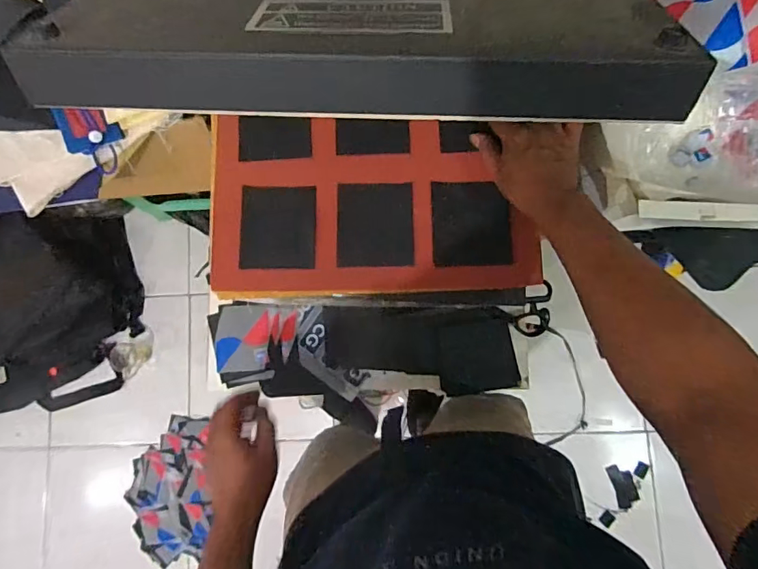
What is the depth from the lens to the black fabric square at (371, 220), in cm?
56.8
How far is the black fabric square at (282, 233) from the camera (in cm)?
57.0
